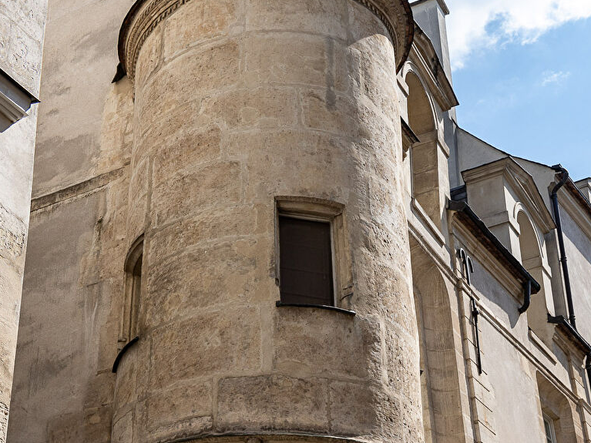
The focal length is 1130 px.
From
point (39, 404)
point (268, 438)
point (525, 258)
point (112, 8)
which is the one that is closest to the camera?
point (268, 438)

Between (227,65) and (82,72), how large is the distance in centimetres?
296

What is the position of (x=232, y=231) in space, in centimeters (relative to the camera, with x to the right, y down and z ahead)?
(-49, 8, 880)

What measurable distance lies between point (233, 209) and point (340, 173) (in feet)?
3.04

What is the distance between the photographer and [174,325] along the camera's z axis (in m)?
8.66

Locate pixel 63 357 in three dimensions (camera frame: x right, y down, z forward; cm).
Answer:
(-211, 124, 1021)

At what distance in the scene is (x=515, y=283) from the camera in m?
15.0

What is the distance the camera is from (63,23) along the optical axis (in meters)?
12.5

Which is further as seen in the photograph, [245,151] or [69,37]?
[69,37]

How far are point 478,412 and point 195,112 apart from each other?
4781mm

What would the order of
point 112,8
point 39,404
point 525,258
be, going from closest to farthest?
point 39,404 → point 112,8 → point 525,258

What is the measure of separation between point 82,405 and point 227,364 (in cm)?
211

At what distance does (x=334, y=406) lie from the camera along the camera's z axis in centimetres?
818

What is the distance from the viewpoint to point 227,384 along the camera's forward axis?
8.23m

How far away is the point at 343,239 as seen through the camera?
8.98 meters

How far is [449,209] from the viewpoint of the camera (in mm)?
13228

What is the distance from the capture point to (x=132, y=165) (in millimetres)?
10210

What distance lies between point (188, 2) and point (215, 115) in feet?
4.40

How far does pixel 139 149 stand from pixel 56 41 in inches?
123

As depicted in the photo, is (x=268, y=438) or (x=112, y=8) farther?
(x=112, y=8)

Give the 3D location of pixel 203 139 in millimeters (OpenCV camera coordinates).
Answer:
(-752, -671, 9275)

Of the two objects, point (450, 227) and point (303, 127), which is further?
point (450, 227)

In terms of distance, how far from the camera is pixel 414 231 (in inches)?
478
